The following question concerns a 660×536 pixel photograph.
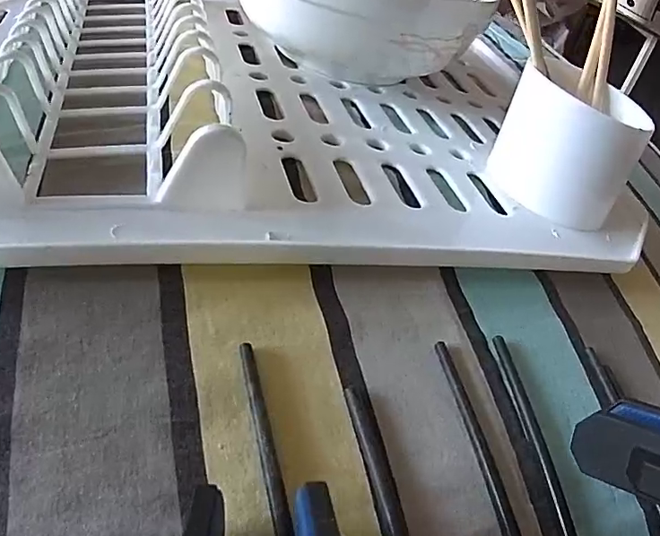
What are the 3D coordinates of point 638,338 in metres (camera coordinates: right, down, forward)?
(0.144, 0.026, 0.226)

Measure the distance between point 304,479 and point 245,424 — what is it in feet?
0.072

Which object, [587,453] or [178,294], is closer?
[587,453]

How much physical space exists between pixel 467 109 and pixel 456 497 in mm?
243

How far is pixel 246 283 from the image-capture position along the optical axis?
17.9cm

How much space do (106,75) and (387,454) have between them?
0.221m

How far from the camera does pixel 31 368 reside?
135mm

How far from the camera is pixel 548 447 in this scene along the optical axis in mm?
166

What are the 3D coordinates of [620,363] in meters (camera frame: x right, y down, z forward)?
(0.125, 0.035, 0.209)

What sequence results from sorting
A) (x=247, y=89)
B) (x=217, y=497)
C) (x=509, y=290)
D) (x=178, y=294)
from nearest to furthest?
(x=217, y=497)
(x=178, y=294)
(x=509, y=290)
(x=247, y=89)

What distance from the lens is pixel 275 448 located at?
14.0 centimetres

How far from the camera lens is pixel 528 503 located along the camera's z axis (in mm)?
149

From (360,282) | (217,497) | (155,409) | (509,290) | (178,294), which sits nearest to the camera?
(217,497)

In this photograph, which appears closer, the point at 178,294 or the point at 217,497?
the point at 217,497

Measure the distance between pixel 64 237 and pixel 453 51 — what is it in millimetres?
221

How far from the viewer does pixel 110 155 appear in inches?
7.91

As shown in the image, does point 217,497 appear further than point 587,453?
No

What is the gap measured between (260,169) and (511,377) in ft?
0.399

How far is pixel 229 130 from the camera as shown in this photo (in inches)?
6.71

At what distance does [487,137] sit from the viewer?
298 mm

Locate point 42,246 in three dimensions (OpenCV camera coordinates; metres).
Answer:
(-0.085, -0.009, 0.150)

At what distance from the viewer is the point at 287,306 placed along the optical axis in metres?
0.177

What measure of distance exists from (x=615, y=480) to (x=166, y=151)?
0.624 ft
